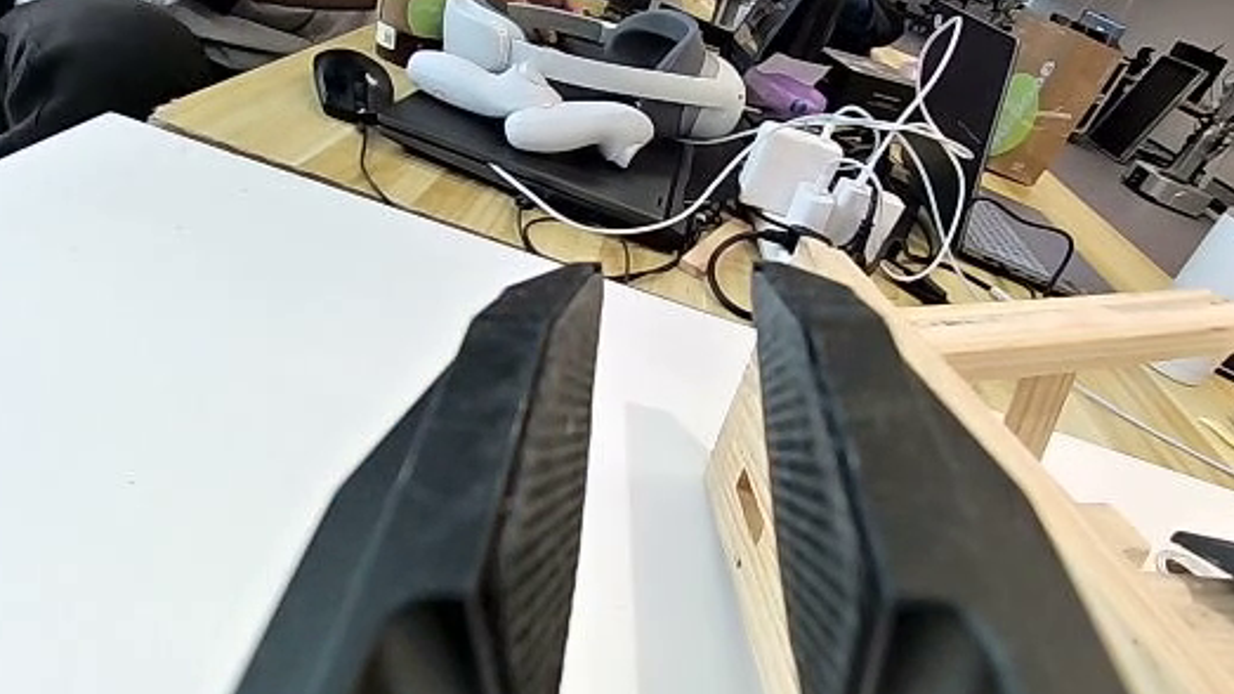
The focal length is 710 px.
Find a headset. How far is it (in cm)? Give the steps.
Pixel: (652, 83)
Edge pixels: (409, 63), (744, 100)
Size in the image = sqrt((744 - 409)^2 + (100 - 63)^2) = 337 px
True size: about 32.3 cm
Depth = focal length * true size / size in the image = 710 * 32.3 / 337 = 68.1 cm
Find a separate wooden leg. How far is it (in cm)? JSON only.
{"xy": [1041, 397], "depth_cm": 27.3}
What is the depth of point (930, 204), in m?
0.744
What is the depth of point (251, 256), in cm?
41.8
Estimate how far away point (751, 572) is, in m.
0.300
